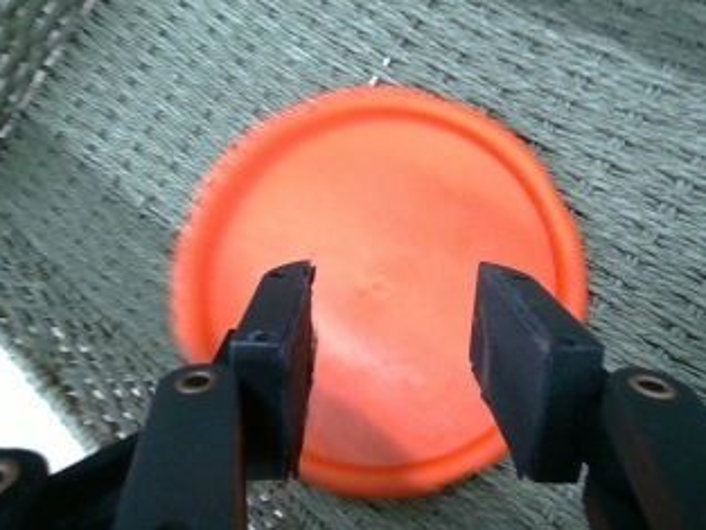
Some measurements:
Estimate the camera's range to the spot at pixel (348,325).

It's about 7.7 inches away.

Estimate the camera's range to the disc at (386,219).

It's about 7.8 inches away.

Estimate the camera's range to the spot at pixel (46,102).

It's about 11.2 inches away.

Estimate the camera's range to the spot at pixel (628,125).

It's about 7.3 inches away.

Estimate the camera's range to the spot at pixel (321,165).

It's about 8.2 inches away.

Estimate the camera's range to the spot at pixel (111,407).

It's about 7.0 inches away.

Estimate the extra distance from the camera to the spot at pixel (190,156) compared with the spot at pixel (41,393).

The gap is 3.3 inches.

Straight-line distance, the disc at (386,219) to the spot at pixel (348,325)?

1.8 inches or so.

